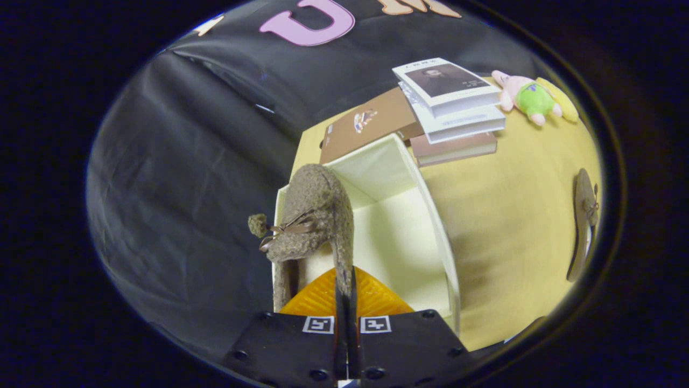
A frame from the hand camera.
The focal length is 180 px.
**Question:** Which is at a greater distance from the camera, the spot at pixel (420, 279) or the spot at pixel (471, 157)?
**Answer:** spot at pixel (471, 157)

**Question:** Which is at a greater distance from the camera, the spot at pixel (346, 133) or the spot at pixel (475, 198)?
**Answer:** spot at pixel (346, 133)

**Question:** Which is at a greater distance from the camera, the spot at pixel (424, 143) or the spot at pixel (461, 216)?
**Answer:** spot at pixel (424, 143)

**Question:** I want to know how far the spot at pixel (364, 285) is from the camera. Measure in inches. Number only.
**Answer:** 4.4

